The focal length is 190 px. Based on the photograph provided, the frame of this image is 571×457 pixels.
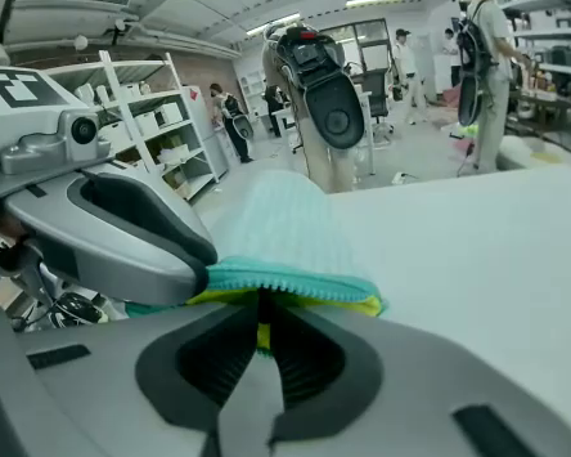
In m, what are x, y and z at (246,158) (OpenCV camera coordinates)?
(-0.710, -1.268, 3.359)

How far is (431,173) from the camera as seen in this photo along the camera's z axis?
5.248ft

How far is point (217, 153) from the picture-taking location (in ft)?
9.554

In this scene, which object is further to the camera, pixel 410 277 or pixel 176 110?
pixel 176 110

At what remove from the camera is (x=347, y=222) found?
0.794 ft

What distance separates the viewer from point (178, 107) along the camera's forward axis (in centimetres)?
208.5

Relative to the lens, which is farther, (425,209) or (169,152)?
(169,152)

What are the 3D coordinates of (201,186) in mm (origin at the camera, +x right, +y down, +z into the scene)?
(-1130, -557, 2418)

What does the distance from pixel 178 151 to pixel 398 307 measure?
2503mm

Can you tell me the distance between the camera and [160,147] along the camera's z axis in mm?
2182

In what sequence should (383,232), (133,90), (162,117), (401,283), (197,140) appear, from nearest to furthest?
(401,283), (383,232), (133,90), (162,117), (197,140)

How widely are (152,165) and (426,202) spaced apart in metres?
2.202

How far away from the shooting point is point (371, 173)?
1854 millimetres

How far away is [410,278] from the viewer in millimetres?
158

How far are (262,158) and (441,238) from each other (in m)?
3.370

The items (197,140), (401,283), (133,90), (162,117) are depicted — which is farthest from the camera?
(197,140)

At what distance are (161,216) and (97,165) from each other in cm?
7.0

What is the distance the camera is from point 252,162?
3.236 metres

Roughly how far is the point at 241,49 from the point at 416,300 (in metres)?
6.059

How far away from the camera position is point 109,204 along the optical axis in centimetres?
9.7

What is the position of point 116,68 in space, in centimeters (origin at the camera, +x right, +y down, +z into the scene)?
(-170.9, -158.9, 114.3)

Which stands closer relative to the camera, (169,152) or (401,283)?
(401,283)

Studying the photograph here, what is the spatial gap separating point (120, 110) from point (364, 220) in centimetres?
220.5
